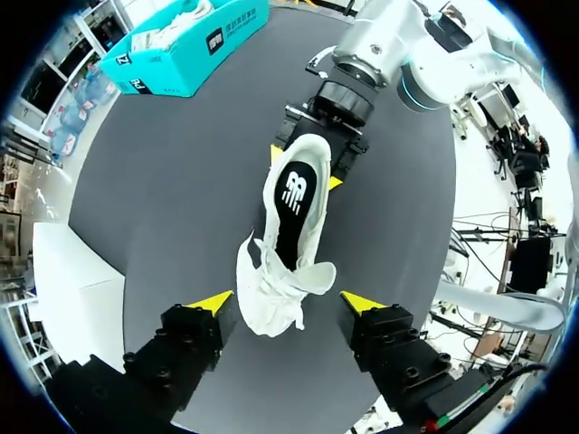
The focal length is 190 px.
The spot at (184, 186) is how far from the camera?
11.9 in
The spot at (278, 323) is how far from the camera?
10.3 in
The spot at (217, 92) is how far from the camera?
12.5 in
